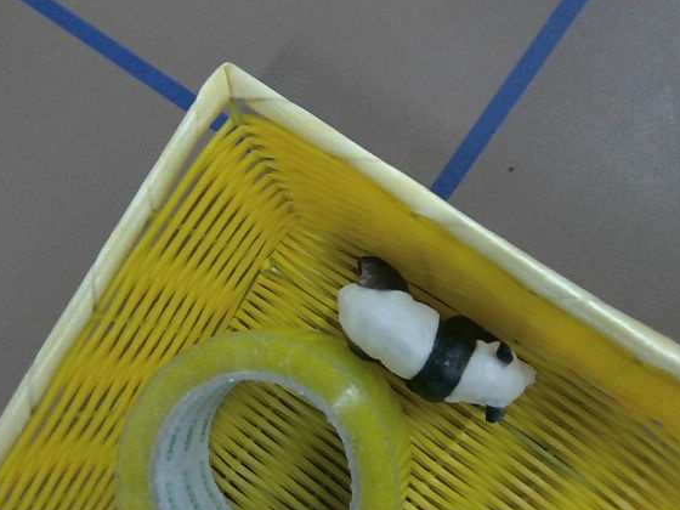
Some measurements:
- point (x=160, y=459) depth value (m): 0.223
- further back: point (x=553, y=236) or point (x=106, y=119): point (x=106, y=119)
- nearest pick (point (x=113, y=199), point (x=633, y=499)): point (x=633, y=499)
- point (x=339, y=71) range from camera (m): 0.279
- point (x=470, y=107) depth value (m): 0.266
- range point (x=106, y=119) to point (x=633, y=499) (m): 0.309
